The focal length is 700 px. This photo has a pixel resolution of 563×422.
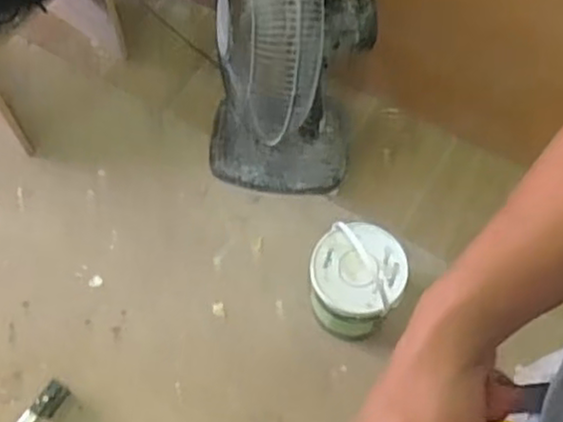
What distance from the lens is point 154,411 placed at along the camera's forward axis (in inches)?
54.21

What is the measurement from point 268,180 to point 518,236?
1212 millimetres

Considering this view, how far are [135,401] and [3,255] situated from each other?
1.478 ft

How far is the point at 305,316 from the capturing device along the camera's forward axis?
4.796ft

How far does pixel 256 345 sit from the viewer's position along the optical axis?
4.711ft

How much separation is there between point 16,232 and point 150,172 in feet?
1.065

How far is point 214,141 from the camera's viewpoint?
5.246 ft

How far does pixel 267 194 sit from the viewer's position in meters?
1.577

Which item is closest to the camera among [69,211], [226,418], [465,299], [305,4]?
[465,299]

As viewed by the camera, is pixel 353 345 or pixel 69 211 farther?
pixel 69 211

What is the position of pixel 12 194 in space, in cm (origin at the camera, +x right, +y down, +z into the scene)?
(-61.1, -3.7, 157.8)

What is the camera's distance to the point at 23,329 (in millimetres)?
1457

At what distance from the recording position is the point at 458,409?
0.367 m

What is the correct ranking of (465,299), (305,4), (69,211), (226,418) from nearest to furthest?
1. (465,299)
2. (305,4)
3. (226,418)
4. (69,211)

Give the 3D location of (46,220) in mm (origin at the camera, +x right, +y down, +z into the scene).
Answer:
(-529, 21, 1561)

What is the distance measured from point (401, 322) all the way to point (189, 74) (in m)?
0.795

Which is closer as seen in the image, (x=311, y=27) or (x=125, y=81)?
(x=311, y=27)

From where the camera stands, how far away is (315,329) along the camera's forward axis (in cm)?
144.3

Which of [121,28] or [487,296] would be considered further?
[121,28]

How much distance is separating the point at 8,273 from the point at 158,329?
14.16 inches

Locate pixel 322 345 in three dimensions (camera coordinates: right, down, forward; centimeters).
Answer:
(8.3, 27.4, 143.0)

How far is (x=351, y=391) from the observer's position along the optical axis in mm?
1392

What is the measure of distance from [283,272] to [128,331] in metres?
0.350
